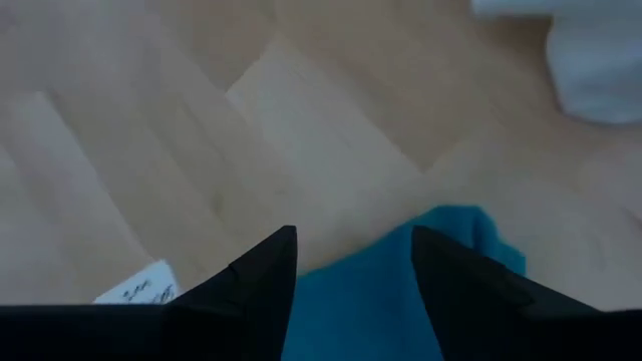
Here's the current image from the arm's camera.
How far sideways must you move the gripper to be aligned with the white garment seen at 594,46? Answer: 3.9 in right
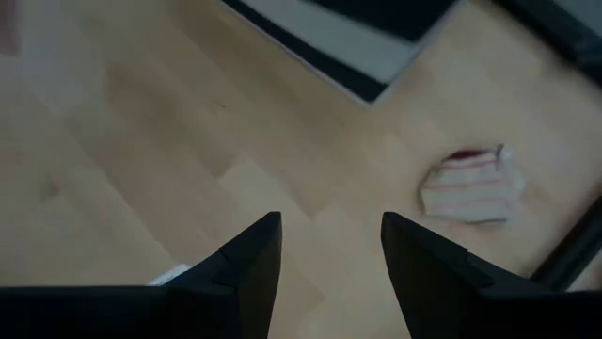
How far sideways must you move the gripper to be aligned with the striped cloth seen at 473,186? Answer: 6.8 in right
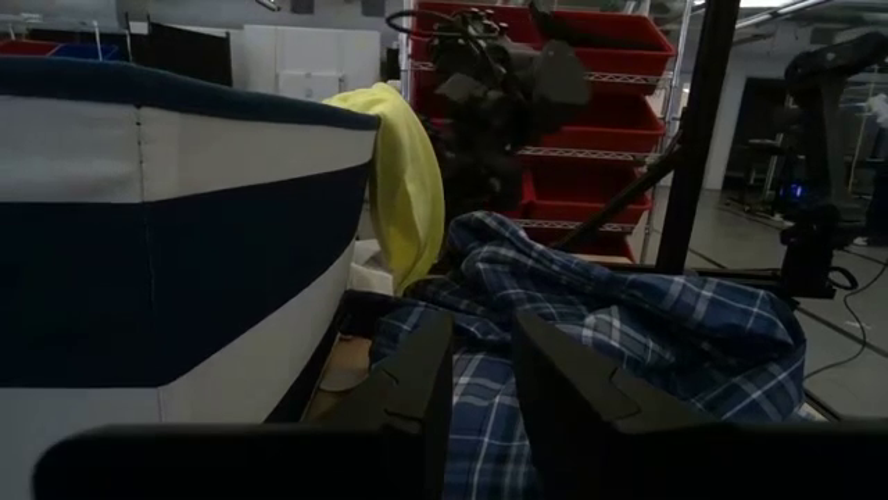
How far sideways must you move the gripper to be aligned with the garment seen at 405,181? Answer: 1.6 in left
